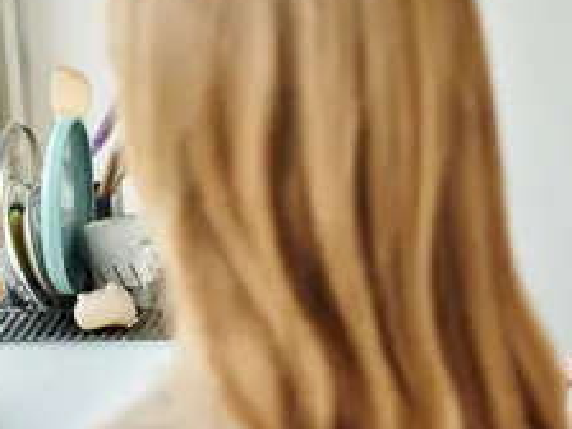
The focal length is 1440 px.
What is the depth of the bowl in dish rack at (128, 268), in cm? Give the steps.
Endpoints: (138, 214), (138, 307)
Actual span: about 11.6 cm
Span in the image = 307 - 214 = 93 px
Distance = focal length * actual span / span in the image = 1440 * 11.6 / 93 = 179.6 cm
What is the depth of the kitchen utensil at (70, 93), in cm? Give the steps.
Endpoints: (70, 67), (70, 118)
Actual span: about 6.5 cm
Span in the image = 118 - 67 = 51 px
Distance = focal length * actual span / span in the image = 1440 * 6.5 / 51 = 183.5 cm
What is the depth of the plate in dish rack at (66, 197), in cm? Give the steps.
Endpoints: (66, 116), (66, 298)
Actual span: about 22.2 cm
Span in the image = 298 - 116 = 182 px
Distance = focal length * actual span / span in the image = 1440 * 22.2 / 182 = 175.6 cm
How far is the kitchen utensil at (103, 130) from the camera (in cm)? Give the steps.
Endpoints: (115, 107), (90, 154)
Actual span: about 6.9 cm
Span in the image = sqrt((115 - 90)^2 + (154 - 107)^2) = 53 px
Distance = focal length * actual span / span in the image = 1440 * 6.9 / 53 = 187.5 cm
